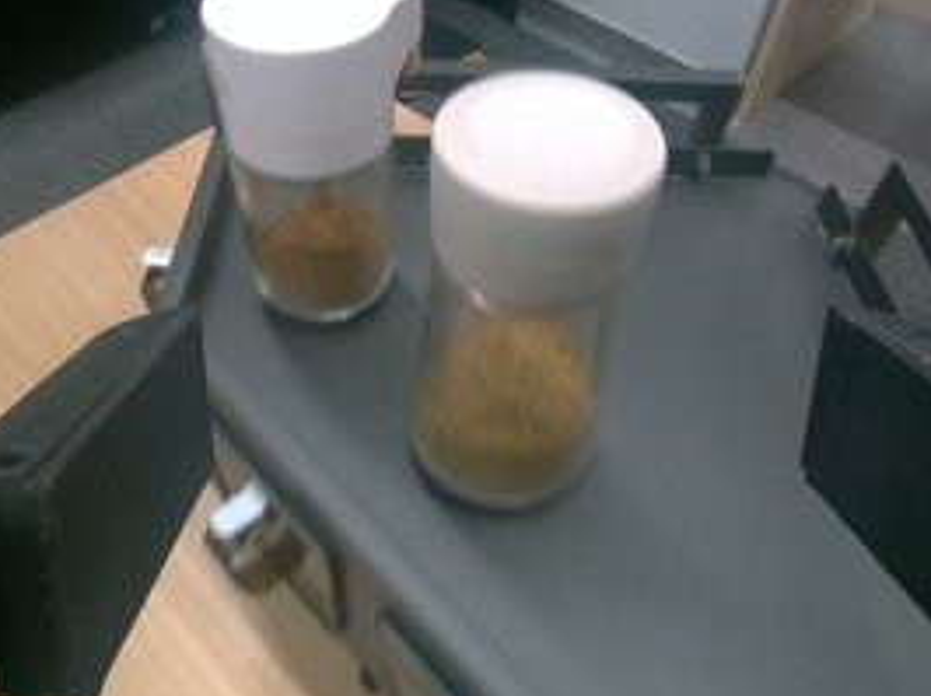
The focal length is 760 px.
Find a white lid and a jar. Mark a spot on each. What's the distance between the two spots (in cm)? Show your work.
White lid: at (313, 22), depth ≈ 26.7 cm
Jar: at (551, 145), depth ≈ 22.3 cm
Difference across the image ≈ 9.3 cm
Depth difference = 26.7 - 22.3 = 4.4 cm
Straight-line distance = √(difference across the image² + depth difference²) = √(9.3² + 4.4²) = 10.3 cm
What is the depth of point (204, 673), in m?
0.378
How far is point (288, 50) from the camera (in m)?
0.256
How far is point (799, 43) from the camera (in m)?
1.685
